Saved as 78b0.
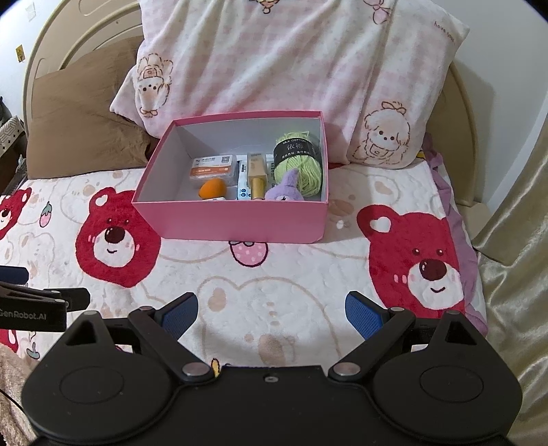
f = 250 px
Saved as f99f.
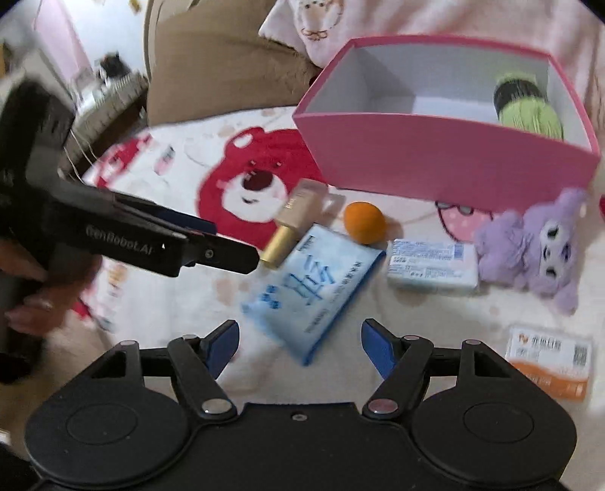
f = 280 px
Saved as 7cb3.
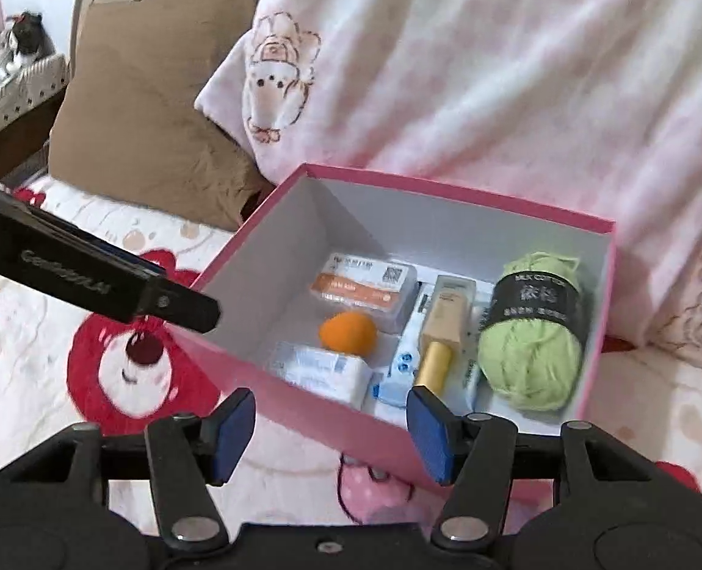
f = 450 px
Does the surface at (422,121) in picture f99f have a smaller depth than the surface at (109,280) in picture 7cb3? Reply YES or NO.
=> NO.
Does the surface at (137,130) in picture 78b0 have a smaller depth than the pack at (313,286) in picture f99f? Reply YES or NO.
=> NO.
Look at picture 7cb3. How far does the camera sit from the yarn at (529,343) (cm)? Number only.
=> 29.3
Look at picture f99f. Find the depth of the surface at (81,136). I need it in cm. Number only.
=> 93.1
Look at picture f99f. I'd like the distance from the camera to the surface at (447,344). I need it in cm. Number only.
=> 19.9
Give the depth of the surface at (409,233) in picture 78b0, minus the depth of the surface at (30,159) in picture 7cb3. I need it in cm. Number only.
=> -47.1
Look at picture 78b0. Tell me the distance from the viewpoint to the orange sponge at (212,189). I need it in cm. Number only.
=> 43.4
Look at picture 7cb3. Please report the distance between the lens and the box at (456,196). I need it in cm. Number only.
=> 35.8
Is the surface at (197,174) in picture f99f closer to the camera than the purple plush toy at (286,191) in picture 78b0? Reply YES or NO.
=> NO.
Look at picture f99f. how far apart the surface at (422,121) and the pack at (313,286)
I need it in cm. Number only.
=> 17.2
